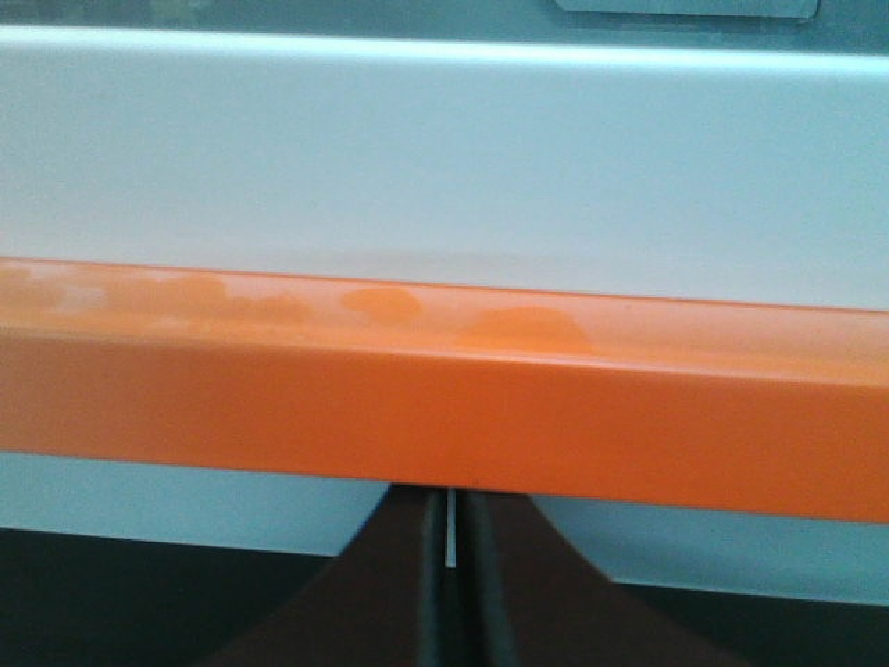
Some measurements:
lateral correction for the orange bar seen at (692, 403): right
